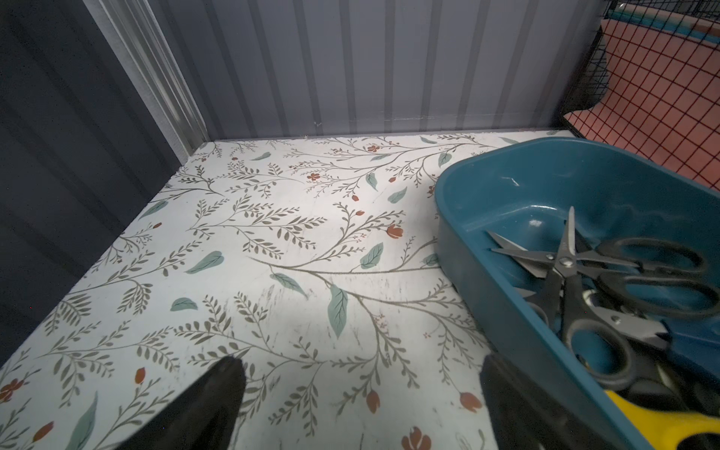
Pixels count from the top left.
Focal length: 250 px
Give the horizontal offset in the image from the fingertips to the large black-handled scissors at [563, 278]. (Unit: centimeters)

14.3 centimeters right

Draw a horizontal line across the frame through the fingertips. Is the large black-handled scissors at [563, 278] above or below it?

above

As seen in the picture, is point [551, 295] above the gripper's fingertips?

yes

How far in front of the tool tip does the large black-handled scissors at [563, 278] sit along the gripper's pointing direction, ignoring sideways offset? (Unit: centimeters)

7.9 centimeters

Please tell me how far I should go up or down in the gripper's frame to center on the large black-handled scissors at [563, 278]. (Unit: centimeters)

2.4 centimeters down

